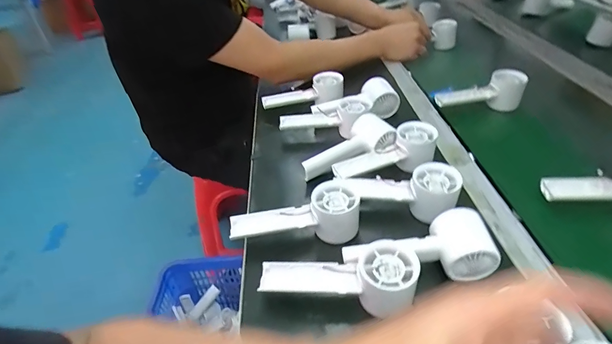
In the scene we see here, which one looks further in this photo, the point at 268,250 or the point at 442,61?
the point at 442,61

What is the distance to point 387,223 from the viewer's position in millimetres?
493

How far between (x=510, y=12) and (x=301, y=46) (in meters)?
0.857

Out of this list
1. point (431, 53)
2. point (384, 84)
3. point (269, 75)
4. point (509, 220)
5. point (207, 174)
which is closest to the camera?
point (509, 220)

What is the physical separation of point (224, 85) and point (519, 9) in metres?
0.960

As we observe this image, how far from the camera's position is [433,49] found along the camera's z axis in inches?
35.53

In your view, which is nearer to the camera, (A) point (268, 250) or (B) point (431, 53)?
(A) point (268, 250)

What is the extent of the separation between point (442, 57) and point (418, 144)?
0.520 meters

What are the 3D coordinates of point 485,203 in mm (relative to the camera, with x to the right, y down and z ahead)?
(236, 41, 466)

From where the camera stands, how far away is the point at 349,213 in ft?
1.339

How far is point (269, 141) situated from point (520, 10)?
3.254ft

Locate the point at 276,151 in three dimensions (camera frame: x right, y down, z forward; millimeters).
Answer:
(-51, -36, 613)

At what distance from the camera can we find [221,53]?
0.680m

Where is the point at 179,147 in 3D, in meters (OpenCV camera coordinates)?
(-0.340, -0.066, 0.956)

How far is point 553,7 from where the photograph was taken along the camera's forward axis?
3.451ft

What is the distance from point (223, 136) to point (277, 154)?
363 millimetres

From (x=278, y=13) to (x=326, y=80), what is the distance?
1.971ft

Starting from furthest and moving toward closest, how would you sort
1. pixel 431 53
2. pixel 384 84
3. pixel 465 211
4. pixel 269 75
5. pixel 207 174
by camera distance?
1. pixel 207 174
2. pixel 431 53
3. pixel 269 75
4. pixel 384 84
5. pixel 465 211

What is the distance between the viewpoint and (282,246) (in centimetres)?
45.5

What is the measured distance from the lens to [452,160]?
55.2cm

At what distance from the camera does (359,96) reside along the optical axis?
0.638m

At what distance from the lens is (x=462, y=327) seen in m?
0.161

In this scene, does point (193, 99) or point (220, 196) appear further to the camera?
point (220, 196)
